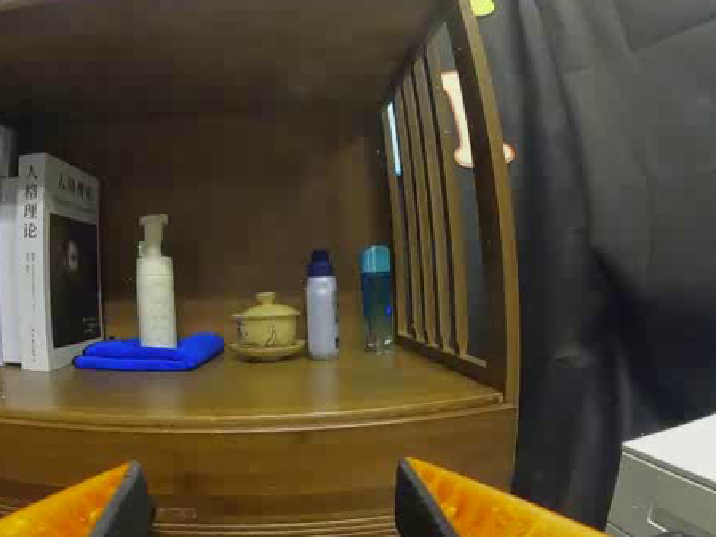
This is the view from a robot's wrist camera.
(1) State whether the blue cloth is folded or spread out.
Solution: Folded
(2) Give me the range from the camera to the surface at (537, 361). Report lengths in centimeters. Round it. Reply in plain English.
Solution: Roughly 121 cm.
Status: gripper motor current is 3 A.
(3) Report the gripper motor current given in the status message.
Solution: The gripper motor current is 3 A.
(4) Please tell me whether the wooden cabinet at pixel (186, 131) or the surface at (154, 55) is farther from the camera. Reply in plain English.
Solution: Farther: the wooden cabinet at pixel (186, 131)
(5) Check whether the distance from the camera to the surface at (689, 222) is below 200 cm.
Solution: yes
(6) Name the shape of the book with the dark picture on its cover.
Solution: Rectangular
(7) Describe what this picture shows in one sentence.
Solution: A wooden shelf holds books, a pump bottle on a folded blue cloth, a small lidded cup on a saucer and two other bottles, with dark fabric hanging to the right and orange gripper fingers in the foreground.
